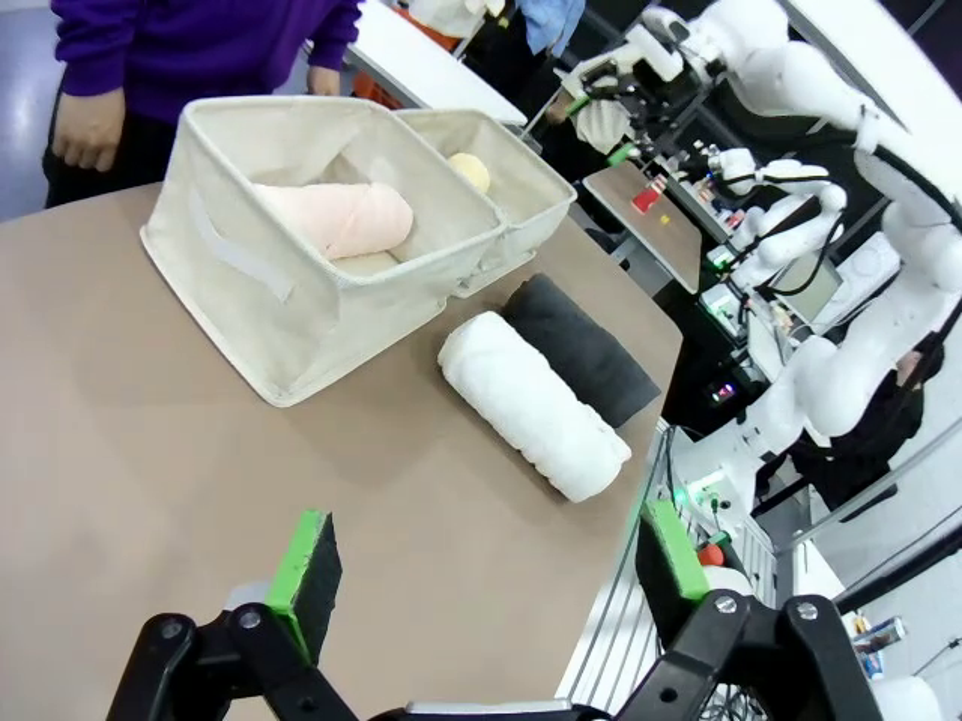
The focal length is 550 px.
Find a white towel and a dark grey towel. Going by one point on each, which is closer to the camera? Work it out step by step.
White towel: at (499, 374), depth ≈ 50.5 cm
Dark grey towel: at (589, 359), depth ≈ 64.1 cm
Comparison: 50.5 < 64.1
Answer: white towel
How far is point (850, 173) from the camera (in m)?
3.40
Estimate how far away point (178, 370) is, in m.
0.37
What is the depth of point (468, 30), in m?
1.92
